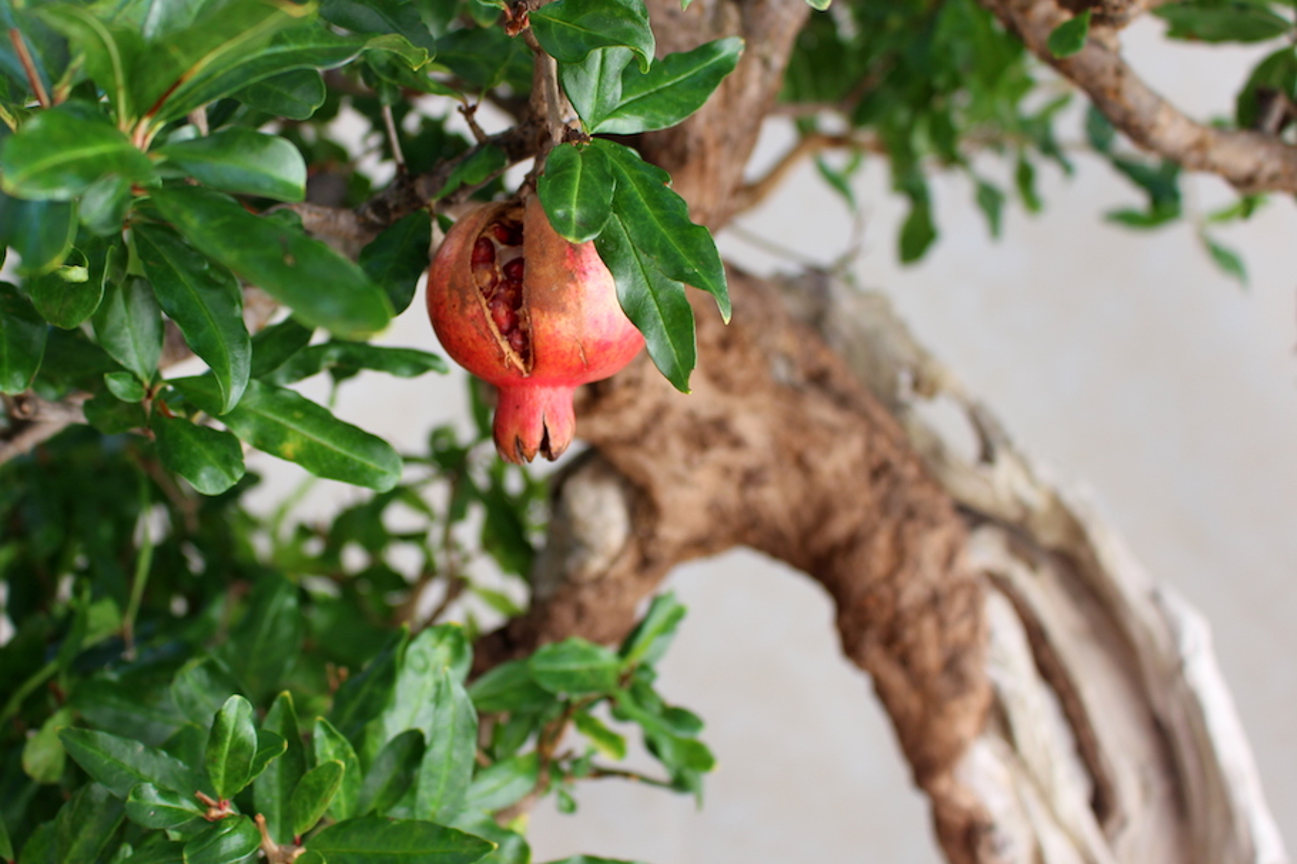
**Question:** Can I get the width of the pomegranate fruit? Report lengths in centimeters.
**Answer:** 4.3 cm

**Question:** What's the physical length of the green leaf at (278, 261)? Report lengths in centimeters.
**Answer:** 4.9 cm

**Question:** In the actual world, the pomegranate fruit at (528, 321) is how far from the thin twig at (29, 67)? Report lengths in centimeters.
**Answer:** 12.3 cm

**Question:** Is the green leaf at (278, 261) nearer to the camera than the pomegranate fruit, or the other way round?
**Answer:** the green leaf

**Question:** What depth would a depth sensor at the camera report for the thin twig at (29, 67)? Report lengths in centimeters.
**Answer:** 32.6 cm

